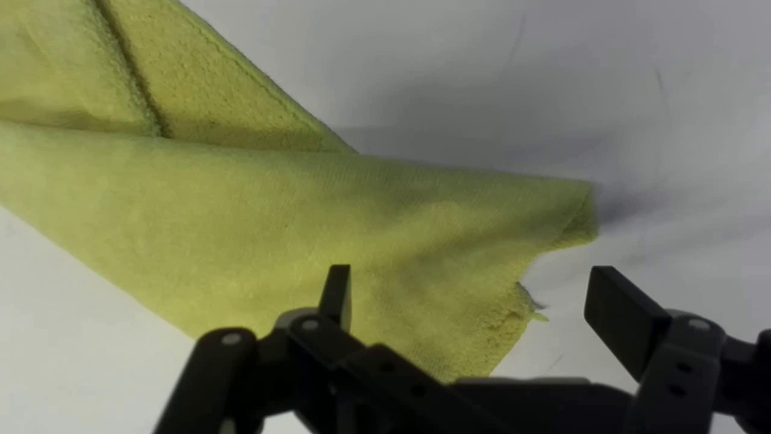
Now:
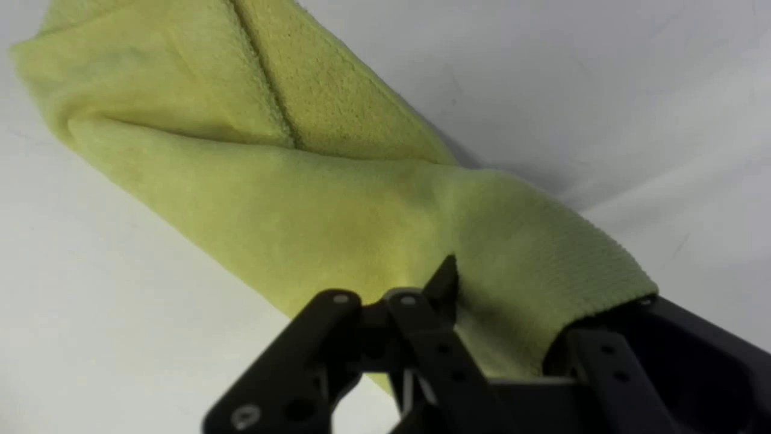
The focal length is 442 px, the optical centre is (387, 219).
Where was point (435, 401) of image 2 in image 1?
on the gripper
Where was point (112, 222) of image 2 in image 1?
out of view
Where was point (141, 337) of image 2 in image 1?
[0, 348]
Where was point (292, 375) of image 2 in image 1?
on the gripper
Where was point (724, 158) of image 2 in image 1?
hidden
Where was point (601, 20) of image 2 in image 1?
[518, 134]
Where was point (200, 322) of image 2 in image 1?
[68, 345]
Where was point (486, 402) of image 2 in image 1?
on the gripper
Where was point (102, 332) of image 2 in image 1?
out of view
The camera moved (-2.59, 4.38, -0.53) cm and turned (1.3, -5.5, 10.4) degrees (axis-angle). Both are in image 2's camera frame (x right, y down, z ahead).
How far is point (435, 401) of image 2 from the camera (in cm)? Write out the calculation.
Same point in image 1: it moves with the camera, so can't triangulate
Depth ≈ 8.4 cm
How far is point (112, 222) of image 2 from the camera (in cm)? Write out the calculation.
Same point in image 1: out of view, so can't triangulate
Depth ≈ 27.2 cm
